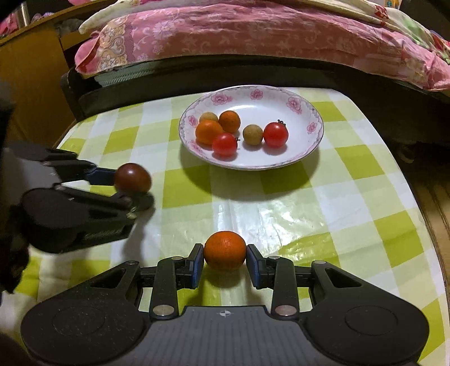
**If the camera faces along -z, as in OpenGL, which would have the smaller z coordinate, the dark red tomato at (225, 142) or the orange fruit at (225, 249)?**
the dark red tomato

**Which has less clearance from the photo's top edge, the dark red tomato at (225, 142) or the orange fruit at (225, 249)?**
the dark red tomato

